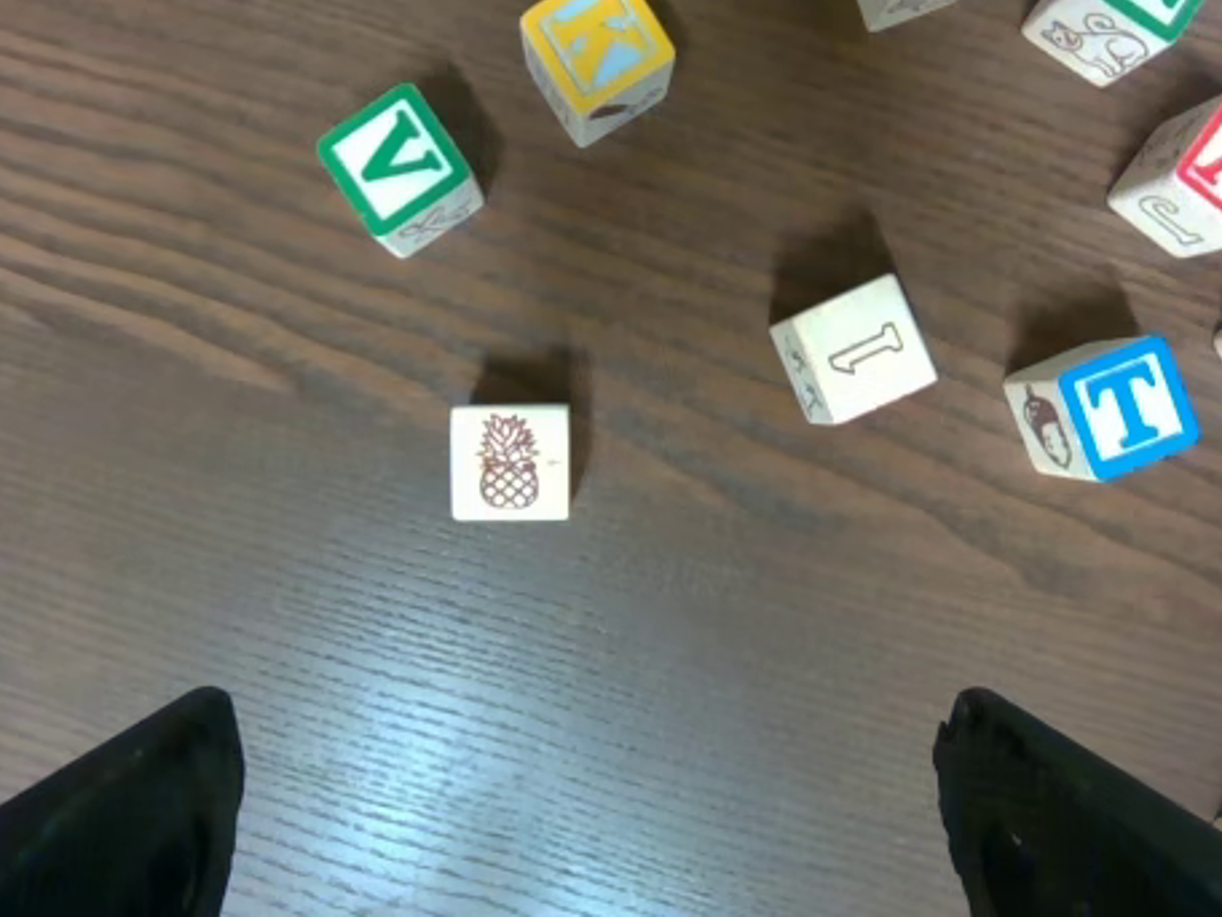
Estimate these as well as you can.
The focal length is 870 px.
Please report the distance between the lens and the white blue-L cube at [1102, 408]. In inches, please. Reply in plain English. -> The estimated depth of the white blue-L cube at [1102, 408] from the camera is 8.8 in.
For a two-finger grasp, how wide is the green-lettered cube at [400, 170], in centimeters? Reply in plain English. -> The width of the green-lettered cube at [400, 170] is 3.0 cm.
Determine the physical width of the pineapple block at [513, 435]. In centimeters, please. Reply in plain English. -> Edge to edge, the pineapple block at [513, 435] spans 3.0 cm.
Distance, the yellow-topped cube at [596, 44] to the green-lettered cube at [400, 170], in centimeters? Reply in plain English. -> The distance of the yellow-topped cube at [596, 44] from the green-lettered cube at [400, 170] is about 5.9 cm.
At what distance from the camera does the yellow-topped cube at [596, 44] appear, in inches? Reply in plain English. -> The z-distance from the camera to the yellow-topped cube at [596, 44] is 8.7 in.
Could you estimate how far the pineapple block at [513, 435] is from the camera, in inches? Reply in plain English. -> Seen from the camera, the pineapple block at [513, 435] lies at a depth of 8.8 in.
